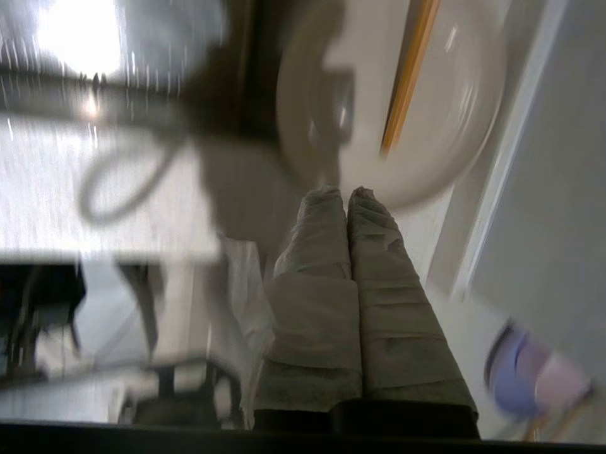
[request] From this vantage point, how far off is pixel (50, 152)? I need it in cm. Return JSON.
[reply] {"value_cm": 27.9}
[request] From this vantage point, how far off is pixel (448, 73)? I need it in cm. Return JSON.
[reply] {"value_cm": 34.2}
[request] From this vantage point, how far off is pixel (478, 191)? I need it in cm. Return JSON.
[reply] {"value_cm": 36.8}
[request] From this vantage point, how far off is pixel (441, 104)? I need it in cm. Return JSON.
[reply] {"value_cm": 34.9}
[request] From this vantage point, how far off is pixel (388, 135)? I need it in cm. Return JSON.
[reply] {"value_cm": 34.4}
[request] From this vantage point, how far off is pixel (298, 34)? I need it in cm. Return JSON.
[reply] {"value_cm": 28.6}
